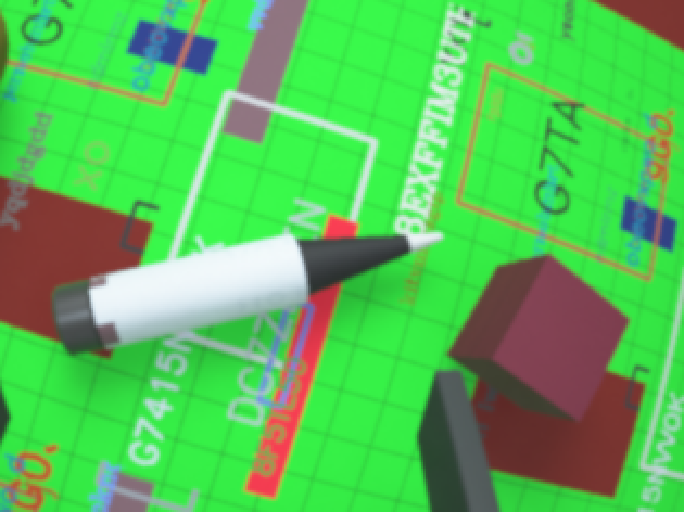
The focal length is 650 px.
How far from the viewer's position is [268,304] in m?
0.15

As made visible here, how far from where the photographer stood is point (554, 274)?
14.7 cm

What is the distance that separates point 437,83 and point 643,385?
109 mm

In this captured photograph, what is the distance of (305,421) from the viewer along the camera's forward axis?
0.16m

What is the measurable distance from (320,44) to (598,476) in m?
0.15

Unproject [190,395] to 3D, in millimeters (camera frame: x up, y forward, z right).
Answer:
(-35, 154, -37)

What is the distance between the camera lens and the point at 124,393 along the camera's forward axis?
0.15m

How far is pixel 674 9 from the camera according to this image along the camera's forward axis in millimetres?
204

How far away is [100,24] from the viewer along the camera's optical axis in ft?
0.53

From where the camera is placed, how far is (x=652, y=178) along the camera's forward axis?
19.2cm

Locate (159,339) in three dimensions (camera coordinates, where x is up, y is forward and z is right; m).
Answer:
(-0.021, 0.154, -0.045)

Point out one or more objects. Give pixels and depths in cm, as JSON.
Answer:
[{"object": "marker", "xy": [216, 287], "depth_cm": 14.2}, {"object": "block", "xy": [541, 337], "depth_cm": 14.5}]

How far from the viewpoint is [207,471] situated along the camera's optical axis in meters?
0.15
